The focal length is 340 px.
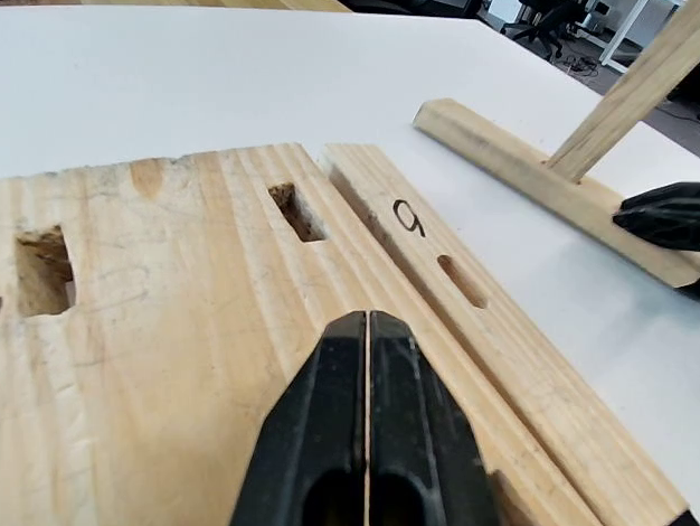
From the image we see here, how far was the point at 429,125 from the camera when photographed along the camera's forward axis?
279mm

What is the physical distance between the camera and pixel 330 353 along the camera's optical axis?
0.242ft

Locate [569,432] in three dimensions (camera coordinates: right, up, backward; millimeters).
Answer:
(77, -59, -112)

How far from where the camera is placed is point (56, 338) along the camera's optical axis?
0.098 m

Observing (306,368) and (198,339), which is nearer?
(306,368)

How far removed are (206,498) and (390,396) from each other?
5.6 centimetres

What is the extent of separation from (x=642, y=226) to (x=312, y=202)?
0.217 metres

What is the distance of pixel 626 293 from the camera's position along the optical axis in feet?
0.685

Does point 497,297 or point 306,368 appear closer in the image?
point 306,368

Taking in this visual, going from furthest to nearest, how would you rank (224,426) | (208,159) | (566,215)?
(566,215) → (208,159) → (224,426)

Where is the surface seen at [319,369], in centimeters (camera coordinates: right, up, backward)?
(-0.6, -2.2, -6.9)

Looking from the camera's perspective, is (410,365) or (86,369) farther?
(86,369)

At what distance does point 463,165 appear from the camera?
26.8cm

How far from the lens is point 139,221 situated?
13.4 centimetres

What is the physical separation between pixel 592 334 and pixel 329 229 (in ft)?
0.510

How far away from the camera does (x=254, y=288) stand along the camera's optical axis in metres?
0.124

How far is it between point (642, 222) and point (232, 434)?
0.267 meters

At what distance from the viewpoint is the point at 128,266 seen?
0.391ft

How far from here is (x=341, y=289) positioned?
13.1cm

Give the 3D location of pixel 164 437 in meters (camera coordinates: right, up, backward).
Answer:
(-0.048, -0.046, -0.087)

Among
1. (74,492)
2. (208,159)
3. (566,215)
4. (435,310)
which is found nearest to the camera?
(74,492)

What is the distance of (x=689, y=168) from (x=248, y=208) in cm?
45.1

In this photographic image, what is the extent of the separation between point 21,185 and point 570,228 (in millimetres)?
303
